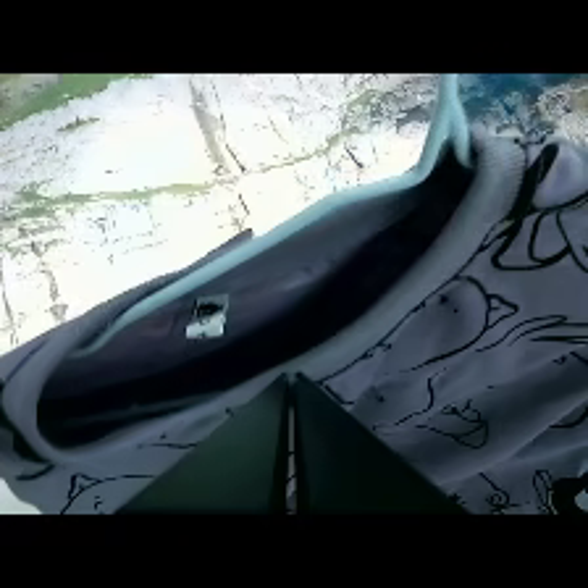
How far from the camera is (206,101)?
2.780 feet

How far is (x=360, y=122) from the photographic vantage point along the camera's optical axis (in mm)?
856

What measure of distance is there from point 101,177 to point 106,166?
0.017 metres

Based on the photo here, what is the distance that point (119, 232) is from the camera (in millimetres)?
752

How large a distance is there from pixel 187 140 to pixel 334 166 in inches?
7.63

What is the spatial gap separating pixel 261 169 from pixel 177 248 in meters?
0.157

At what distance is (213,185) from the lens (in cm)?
79.3

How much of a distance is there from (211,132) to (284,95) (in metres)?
0.120

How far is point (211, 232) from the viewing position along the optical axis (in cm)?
76.5

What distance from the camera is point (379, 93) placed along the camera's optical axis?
0.880m

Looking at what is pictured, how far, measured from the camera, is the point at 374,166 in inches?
32.59

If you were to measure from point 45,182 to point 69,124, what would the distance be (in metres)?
0.093

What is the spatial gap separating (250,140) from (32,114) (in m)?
0.283

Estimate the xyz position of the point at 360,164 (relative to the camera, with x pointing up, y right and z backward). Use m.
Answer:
(0.184, 0.113, -0.827)

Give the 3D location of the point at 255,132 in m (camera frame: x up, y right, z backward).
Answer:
(0.227, -0.024, -0.833)

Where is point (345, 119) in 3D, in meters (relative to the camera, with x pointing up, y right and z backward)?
(0.251, 0.096, -0.856)

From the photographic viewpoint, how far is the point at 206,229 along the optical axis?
765 mm

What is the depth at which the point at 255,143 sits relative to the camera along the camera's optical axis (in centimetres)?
82.6
